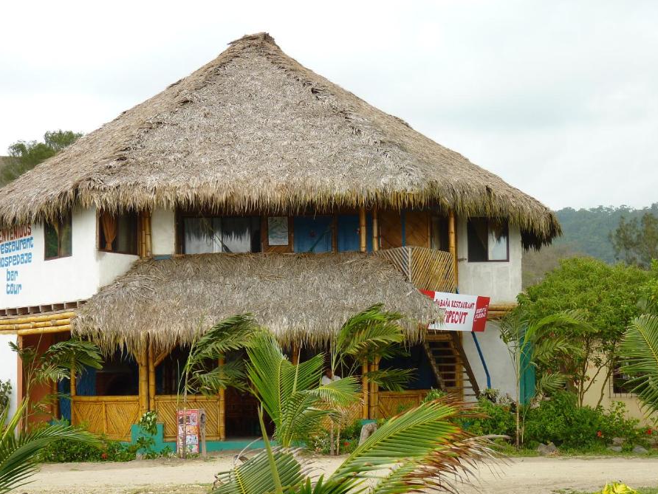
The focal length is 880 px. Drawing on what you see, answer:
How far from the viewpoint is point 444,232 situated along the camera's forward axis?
1926 cm

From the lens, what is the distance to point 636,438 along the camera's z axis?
1563cm

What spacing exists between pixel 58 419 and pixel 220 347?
15.7ft

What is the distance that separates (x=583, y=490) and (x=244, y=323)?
6.10 meters

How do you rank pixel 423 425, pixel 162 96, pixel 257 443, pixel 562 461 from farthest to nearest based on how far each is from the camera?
pixel 162 96
pixel 257 443
pixel 562 461
pixel 423 425

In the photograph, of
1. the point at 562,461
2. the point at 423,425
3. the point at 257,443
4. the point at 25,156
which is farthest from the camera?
the point at 25,156

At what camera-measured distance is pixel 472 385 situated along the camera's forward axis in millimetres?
17830

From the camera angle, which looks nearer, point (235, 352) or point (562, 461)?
point (562, 461)

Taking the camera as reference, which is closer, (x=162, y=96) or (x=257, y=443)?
(x=257, y=443)

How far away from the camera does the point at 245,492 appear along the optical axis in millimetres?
4280

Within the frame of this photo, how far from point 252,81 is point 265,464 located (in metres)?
16.9

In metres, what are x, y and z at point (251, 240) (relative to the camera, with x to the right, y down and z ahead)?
(-1.62, -0.14, 18.37)

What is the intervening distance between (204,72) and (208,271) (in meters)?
6.04

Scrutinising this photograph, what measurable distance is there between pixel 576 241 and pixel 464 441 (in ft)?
184

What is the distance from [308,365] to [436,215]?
13.0 metres

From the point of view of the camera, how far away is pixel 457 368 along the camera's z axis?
18.1m

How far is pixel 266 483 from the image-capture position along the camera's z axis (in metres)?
4.27

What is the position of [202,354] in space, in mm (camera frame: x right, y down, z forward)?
(-2024, 1716, 14085)

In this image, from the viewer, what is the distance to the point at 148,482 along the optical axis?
39.4 ft

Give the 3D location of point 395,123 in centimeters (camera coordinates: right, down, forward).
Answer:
(161, -299, 2141)

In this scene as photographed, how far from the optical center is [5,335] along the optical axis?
1789 centimetres

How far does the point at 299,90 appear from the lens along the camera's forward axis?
2006 centimetres

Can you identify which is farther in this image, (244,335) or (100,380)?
(100,380)
